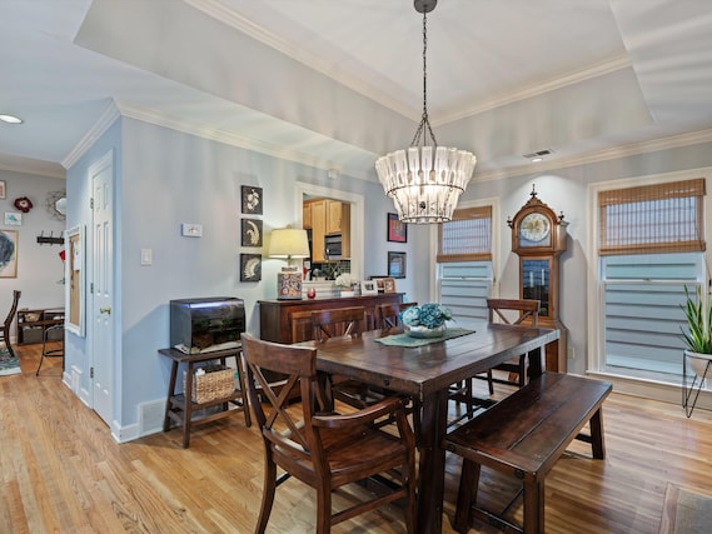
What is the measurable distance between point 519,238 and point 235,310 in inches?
127

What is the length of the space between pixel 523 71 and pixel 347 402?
11.3ft

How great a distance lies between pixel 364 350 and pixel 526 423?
0.93m

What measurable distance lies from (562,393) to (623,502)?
61 cm

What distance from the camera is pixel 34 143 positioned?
3.78 meters

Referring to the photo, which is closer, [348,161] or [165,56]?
[165,56]

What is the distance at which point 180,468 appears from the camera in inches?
95.6

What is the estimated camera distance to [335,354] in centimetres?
211

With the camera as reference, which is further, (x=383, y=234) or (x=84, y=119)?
(x=383, y=234)

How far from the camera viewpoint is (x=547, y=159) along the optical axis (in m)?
4.22

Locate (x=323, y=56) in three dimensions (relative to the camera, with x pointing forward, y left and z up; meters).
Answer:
(3.41, 0.29, 1.91)

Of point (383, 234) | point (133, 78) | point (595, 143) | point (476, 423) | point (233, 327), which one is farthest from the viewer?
point (383, 234)

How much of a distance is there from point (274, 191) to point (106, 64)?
1.71m

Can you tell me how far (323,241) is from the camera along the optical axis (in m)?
5.73

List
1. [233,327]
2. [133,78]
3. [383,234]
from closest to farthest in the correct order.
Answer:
[133,78], [233,327], [383,234]

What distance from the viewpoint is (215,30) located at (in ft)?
9.17

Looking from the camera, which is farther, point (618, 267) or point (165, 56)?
point (618, 267)

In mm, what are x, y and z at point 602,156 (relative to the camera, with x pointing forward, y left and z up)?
(3974, -2639, 1178)

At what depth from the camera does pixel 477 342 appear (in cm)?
244

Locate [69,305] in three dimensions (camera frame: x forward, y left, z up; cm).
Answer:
(428, 322, -44)

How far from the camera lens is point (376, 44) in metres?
3.20

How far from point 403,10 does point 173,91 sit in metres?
1.78

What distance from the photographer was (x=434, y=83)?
382 cm
